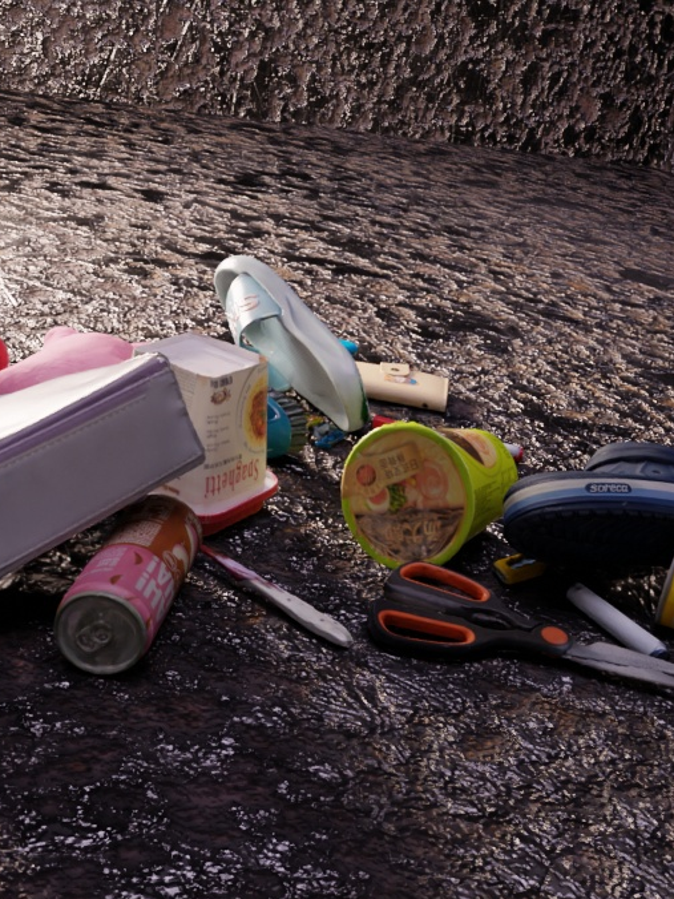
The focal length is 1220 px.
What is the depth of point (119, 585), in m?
0.741
